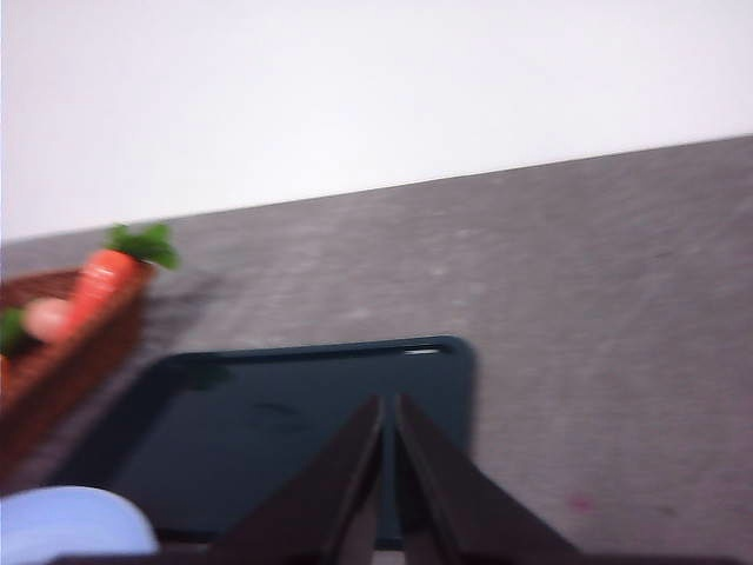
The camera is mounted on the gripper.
<question>Does the basket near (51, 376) appear on the right-hand side relative to the gripper?</question>
<answer>No.</answer>
<question>Please estimate how far the basket lies ahead of the gripper tips along its pointing axis. Use centimetres.</question>
<answer>Approx. 22.9 centimeters.</answer>
